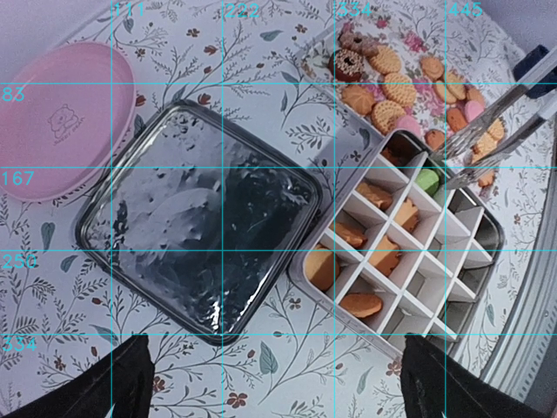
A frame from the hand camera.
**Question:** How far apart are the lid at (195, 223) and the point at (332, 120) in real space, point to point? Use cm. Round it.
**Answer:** ~19 cm

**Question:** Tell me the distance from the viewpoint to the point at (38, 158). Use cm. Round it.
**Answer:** ~25 cm

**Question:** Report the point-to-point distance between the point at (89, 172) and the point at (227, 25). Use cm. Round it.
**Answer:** ~25 cm

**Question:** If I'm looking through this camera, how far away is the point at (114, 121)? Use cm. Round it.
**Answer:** ~27 cm

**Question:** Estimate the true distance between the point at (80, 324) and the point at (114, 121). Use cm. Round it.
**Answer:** ~21 cm

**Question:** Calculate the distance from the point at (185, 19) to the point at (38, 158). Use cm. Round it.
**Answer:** ~25 cm

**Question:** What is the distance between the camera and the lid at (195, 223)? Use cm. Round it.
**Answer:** ~27 cm

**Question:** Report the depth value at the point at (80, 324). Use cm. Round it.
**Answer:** ~23 cm

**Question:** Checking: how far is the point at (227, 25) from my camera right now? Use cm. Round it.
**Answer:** ~33 cm

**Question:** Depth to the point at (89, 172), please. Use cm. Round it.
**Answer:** ~25 cm

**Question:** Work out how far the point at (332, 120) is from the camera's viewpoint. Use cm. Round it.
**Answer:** ~32 cm

